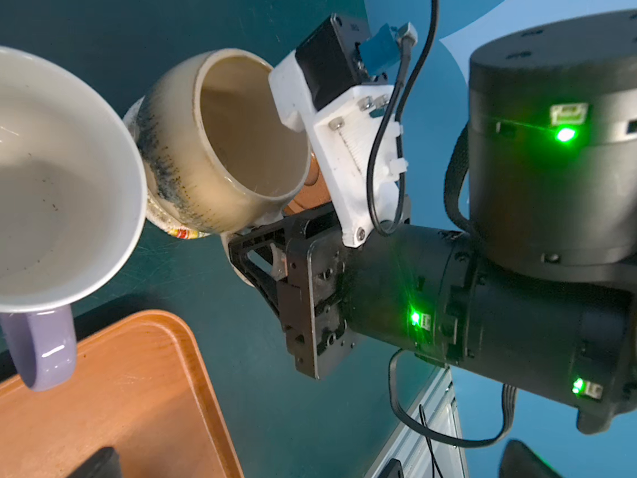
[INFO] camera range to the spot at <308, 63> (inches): 6.7
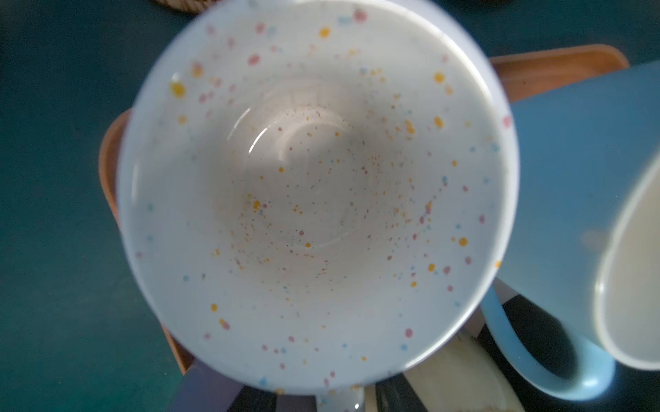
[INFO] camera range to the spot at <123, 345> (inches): 6.3
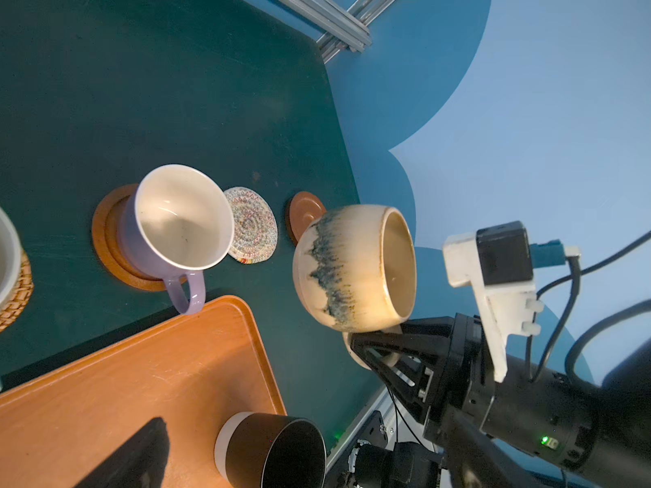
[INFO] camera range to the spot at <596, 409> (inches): 6.9
